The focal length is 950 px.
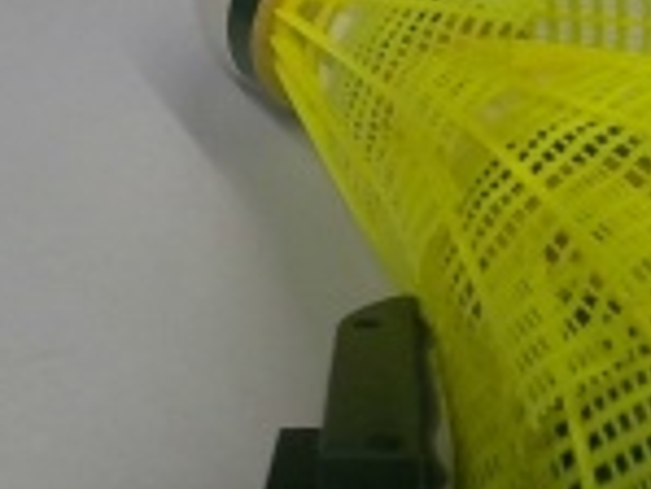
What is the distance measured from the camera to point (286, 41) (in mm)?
118

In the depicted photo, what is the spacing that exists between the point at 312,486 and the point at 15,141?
3.76 inches

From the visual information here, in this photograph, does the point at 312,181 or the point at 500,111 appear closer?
the point at 500,111

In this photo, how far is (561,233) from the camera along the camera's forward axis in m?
0.081

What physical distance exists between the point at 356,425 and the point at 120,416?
0.182ft

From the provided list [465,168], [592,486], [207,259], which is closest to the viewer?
[592,486]

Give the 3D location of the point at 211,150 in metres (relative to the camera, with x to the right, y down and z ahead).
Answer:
(-0.017, -0.014, 0.150)

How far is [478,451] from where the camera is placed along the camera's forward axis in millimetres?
80

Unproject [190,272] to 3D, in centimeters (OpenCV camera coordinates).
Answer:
(-1.9, 0.4, 13.6)

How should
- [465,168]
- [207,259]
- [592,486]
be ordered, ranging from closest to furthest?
1. [592,486]
2. [465,168]
3. [207,259]

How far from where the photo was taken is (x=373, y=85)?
0.324 ft

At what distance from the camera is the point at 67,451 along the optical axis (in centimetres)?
12.0

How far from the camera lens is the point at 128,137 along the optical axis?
15.1cm

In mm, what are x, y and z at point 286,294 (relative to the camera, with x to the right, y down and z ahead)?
(-5, 7, 134)

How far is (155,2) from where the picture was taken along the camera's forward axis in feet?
0.558

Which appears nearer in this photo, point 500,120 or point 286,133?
point 500,120

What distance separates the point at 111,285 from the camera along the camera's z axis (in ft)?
0.442

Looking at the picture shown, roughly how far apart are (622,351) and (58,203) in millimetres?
95

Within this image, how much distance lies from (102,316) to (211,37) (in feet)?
0.157

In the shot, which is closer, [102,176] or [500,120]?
[500,120]

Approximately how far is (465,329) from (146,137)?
81 millimetres

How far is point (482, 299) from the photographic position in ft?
0.273
